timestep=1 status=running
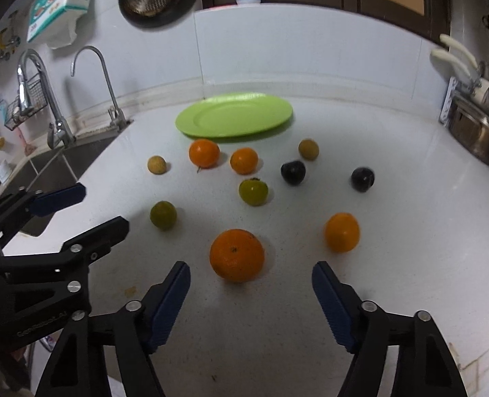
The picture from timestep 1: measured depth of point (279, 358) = 4 inches
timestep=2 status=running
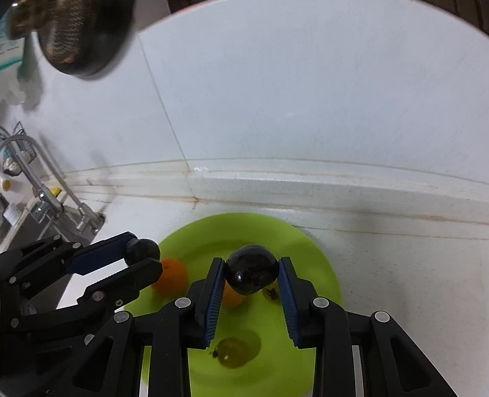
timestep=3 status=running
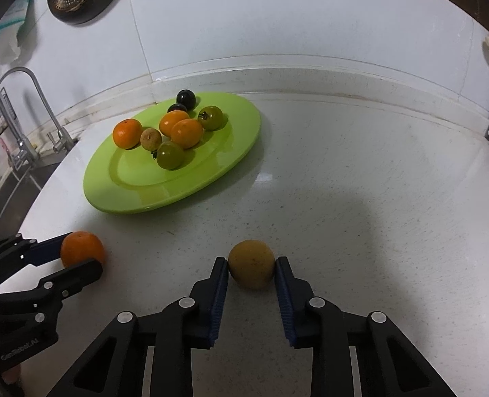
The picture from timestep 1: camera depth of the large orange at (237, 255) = 5 inches
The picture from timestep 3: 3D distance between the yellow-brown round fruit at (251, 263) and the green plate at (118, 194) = 6 inches
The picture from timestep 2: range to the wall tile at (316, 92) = 6 inches
